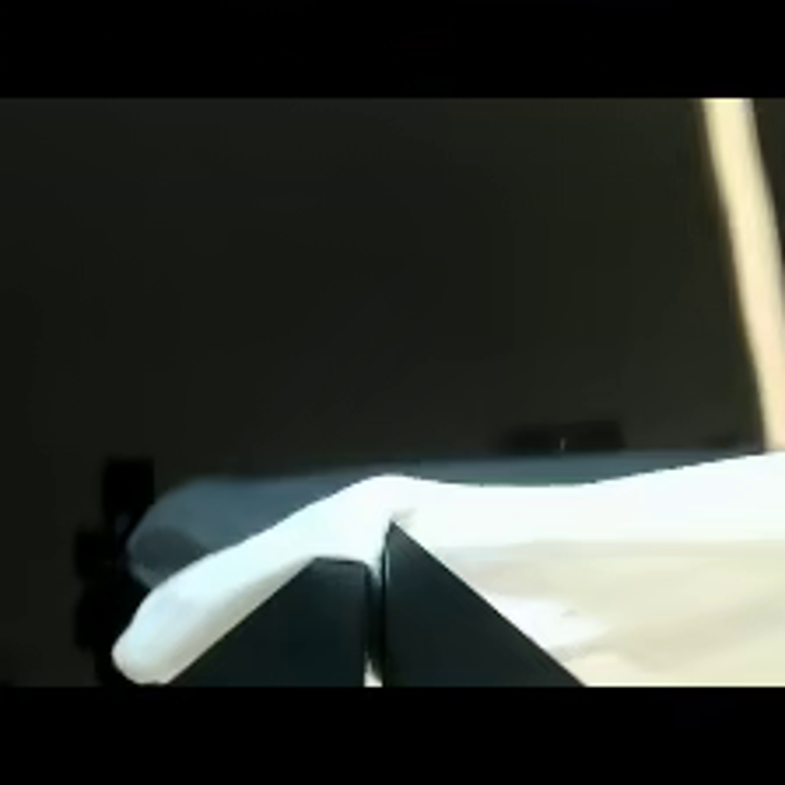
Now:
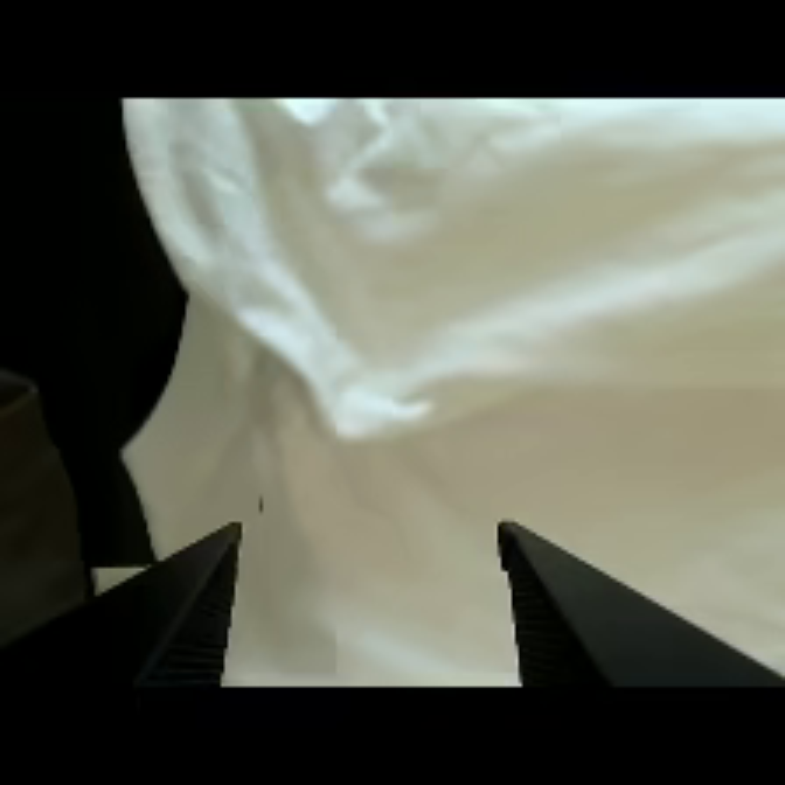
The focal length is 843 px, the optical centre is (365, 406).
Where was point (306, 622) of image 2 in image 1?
out of view
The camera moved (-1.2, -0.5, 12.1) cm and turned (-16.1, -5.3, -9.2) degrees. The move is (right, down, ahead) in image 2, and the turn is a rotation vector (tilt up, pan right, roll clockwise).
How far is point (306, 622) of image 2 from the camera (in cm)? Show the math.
Same point in image 1: out of view, so can't triangulate
Estimated depth ≈ 32.9 cm
